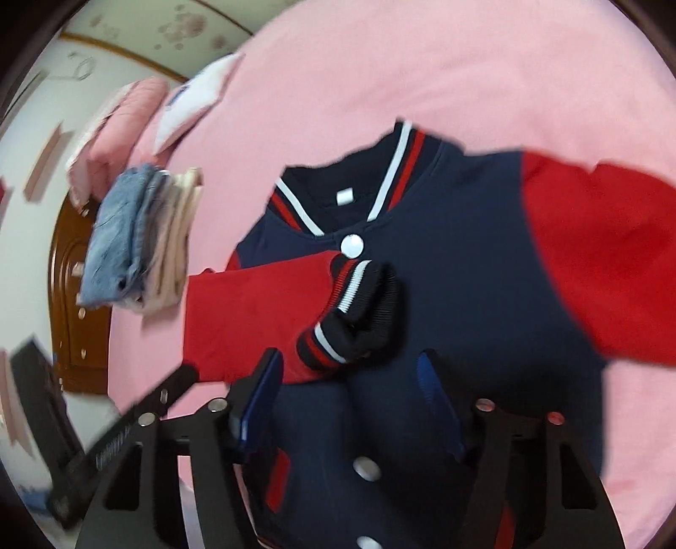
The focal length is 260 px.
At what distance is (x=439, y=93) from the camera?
0.569 ft

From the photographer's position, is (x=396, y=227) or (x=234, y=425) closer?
(x=234, y=425)

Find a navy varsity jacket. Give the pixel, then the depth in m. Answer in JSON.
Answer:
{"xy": [455, 270], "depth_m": 0.154}

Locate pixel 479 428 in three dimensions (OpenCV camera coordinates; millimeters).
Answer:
(42, 45, 67)

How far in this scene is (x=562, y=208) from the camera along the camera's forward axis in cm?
11.8

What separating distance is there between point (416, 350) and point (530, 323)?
0.073 metres

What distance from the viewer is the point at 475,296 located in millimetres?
145

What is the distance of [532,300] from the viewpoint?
12.5 centimetres

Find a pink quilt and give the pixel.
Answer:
[118,130]

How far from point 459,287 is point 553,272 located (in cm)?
6.2

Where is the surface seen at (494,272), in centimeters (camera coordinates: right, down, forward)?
(8.8, -0.8, 14.1)

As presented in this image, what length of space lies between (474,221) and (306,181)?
150 millimetres

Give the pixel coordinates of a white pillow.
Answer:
(194, 98)

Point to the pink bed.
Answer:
(423,63)

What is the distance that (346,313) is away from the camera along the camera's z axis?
0.151 m

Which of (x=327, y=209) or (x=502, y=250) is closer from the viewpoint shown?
(x=502, y=250)

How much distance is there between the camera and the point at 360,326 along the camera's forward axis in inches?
6.08

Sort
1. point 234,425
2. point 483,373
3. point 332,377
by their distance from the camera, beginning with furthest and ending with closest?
point 332,377 > point 483,373 > point 234,425

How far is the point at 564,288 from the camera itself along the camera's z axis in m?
0.115

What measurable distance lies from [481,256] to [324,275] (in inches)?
4.49

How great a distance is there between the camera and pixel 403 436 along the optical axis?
151 mm
